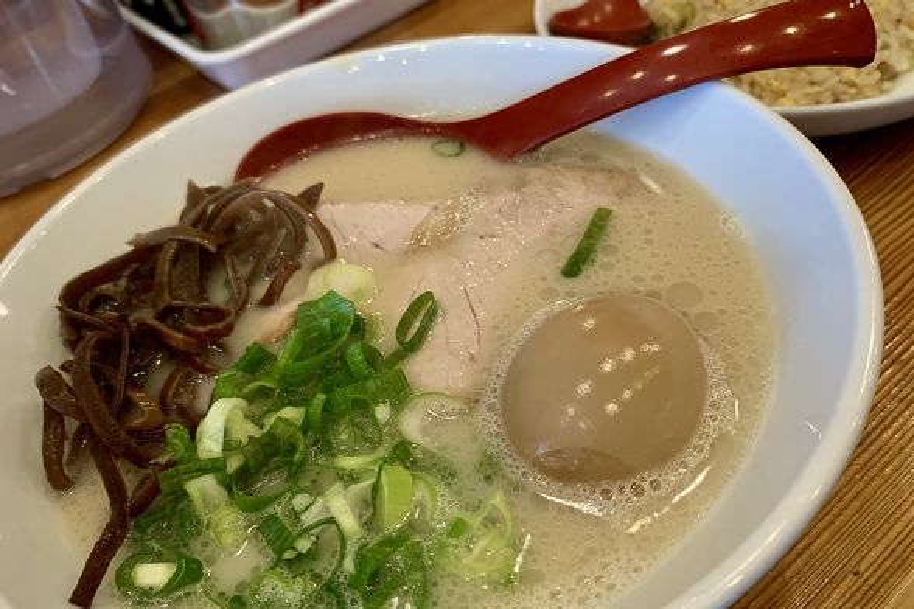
How far is the red spoon @ x=614, y=81 to the marinated egg @ x=605, y=389? Tell me briefly.
Answer:
Just about 0.085 meters.
How far away does the sliced chashu pork @ x=465, y=258 sit from the point where this was shot? Tell me briefly.
Answer:
I'd say 0.288 meters.
Distance, the sliced chashu pork @ x=465, y=258 to the green onion slice @ x=586, y=243? Tell me briefly.
Answer:
Approximately 0.029 meters.
Along the viewing direction, how far away is the spot at x=642, y=154? Tell me briefly.
Answer:
0.302 meters, roughly.
What is the distance between the chopped green onion @ x=157, y=575 and the spot at x=742, y=205, measured point to point? Tell me briefly.
Answer:
0.152 meters or so.
I'm wondering how far the spot at x=460, y=462 is from the spot at x=642, y=154. Tell me briefly.
Answer:
Somewhere around 0.099 meters.
Is the red spoon @ x=614, y=81 in excess of 0.5 meters from the lens? True or false?
Answer:
False.
